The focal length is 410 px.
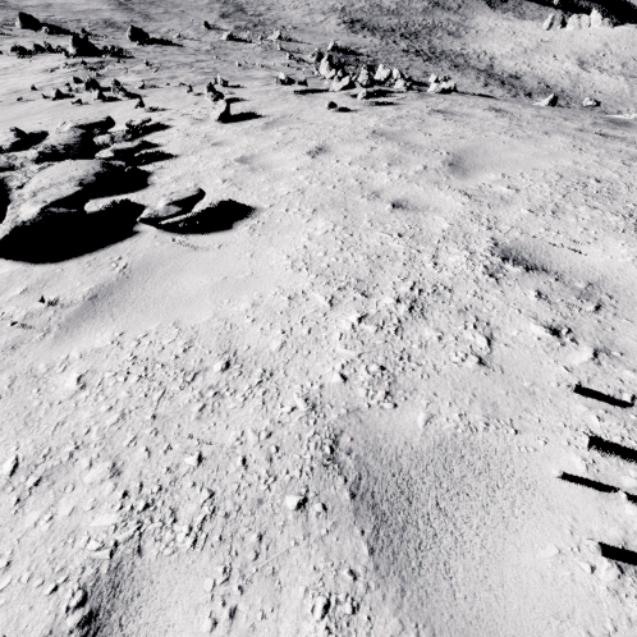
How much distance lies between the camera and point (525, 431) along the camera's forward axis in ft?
6.12

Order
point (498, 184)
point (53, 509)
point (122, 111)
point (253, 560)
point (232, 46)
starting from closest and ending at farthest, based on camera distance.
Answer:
point (253, 560), point (53, 509), point (498, 184), point (122, 111), point (232, 46)

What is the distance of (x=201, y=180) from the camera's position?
530 cm

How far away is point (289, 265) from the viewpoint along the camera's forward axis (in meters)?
3.31

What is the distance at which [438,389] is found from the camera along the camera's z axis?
2109 mm

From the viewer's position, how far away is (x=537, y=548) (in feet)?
4.83

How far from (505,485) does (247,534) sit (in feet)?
3.43

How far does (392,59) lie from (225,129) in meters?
49.2

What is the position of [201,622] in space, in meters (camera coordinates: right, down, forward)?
(-0.39, 1.02, 1.36)

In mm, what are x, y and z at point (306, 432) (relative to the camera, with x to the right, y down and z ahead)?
(-62, 547, 1954)

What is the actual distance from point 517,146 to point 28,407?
5837 millimetres

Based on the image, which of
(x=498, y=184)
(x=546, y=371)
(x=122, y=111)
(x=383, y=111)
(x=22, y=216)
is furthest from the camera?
(x=122, y=111)

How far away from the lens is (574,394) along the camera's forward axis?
201 cm

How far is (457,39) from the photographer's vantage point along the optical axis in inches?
2716

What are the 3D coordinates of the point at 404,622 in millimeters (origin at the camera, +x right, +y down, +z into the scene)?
(275, 975, 1323)

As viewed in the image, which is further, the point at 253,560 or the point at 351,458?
the point at 351,458

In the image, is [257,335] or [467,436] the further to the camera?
[257,335]

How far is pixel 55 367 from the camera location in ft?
8.22

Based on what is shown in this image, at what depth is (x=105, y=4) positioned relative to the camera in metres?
54.9

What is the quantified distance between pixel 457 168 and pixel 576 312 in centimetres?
288

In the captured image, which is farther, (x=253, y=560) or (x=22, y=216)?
(x=22, y=216)

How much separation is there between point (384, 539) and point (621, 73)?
233 ft

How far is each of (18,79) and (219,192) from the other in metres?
21.5
